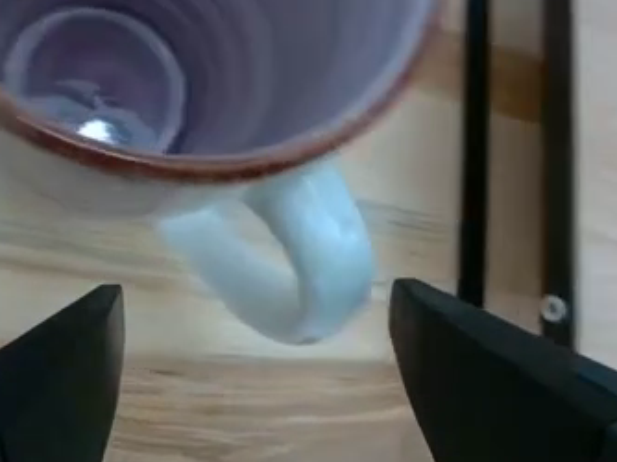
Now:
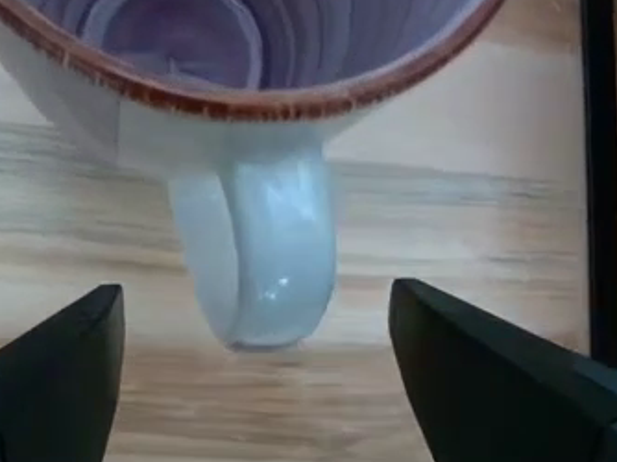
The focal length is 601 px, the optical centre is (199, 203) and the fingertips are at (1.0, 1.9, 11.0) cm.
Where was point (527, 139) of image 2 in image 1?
[409, 173]
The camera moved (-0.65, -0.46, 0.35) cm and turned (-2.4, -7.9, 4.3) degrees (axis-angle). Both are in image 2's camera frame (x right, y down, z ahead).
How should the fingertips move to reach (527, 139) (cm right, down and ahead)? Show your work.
In image 1: (409, 173)
Lens distortion: small, but the parallax is too slight for a reliable depth
Depth by eye ~ 19.1 cm
Right of the camera = (x - centre x) * depth / focal length = (527 - 199) * 19.1 / 601 = 10.4 cm
Down from the camera = (y - centre y) * depth / focal length = (139 - 203) * 19.1 / 601 = -2.0 cm
Offset = (right, down, depth) - fingertips = (10.4, -2.0, 19.1) - (1.0, 1.9, 11.0) = (9.4, -3.9, 8.1) cm
Would the fingertips close on that exact spot? no
